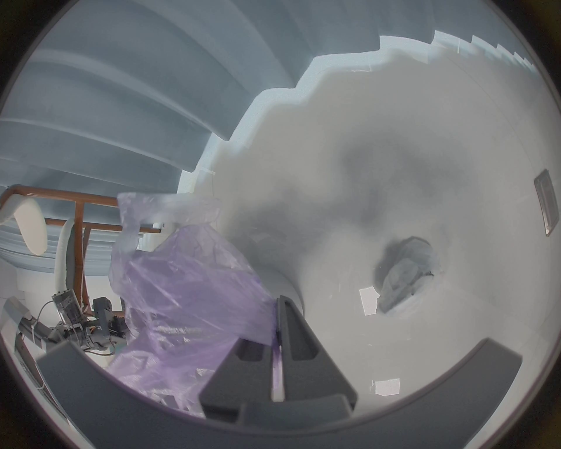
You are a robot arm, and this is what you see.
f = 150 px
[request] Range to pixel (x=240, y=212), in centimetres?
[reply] 36.8 cm.
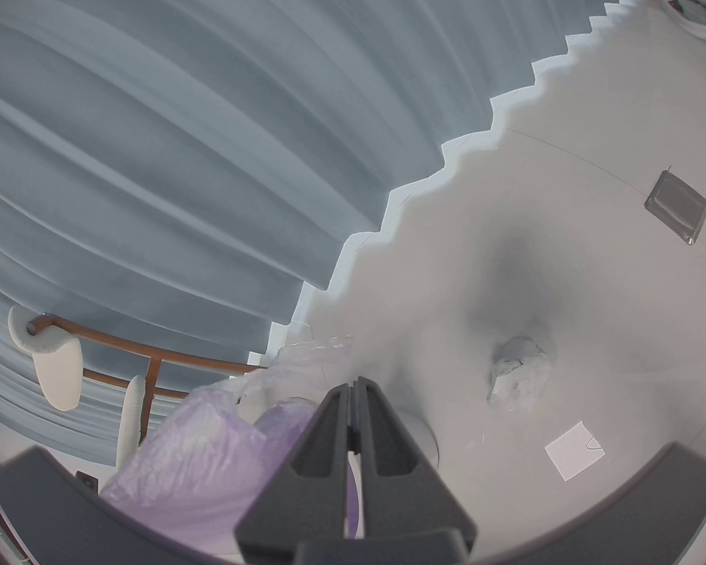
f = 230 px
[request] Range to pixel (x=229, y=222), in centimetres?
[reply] 45.3 cm.
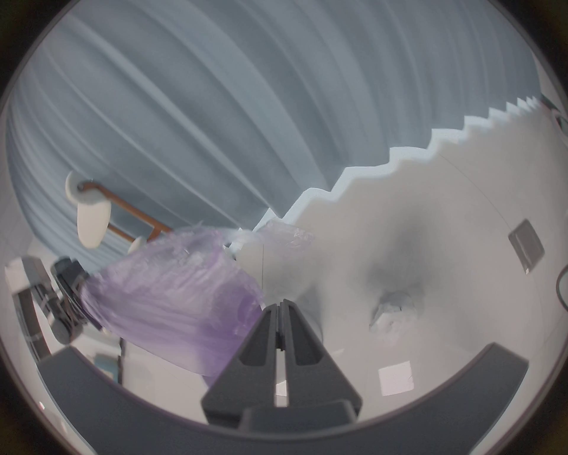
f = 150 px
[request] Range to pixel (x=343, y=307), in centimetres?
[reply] 35.1 cm.
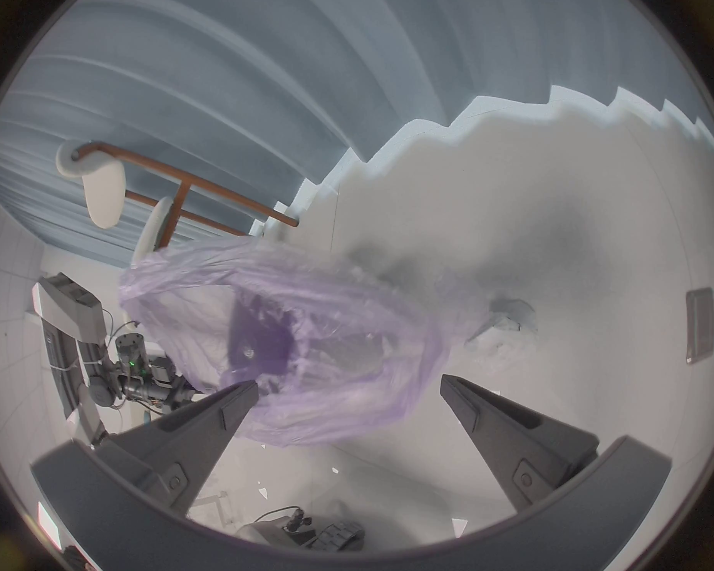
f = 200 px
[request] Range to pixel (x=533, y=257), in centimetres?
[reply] 25.1 cm.
